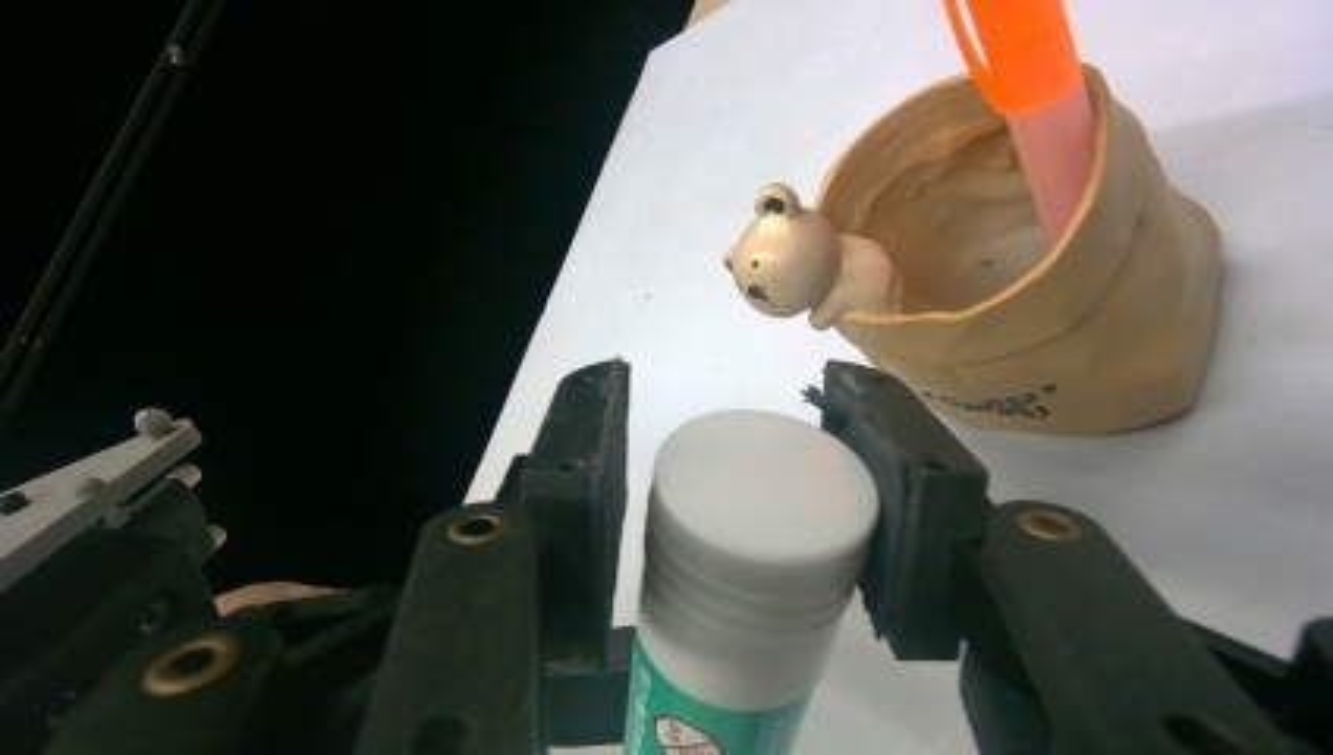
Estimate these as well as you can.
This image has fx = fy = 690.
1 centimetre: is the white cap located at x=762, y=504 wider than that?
yes
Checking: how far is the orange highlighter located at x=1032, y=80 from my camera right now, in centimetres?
12
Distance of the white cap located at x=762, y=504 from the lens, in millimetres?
79
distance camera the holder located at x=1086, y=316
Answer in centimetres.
14
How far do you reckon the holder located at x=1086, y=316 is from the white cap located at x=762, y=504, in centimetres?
10
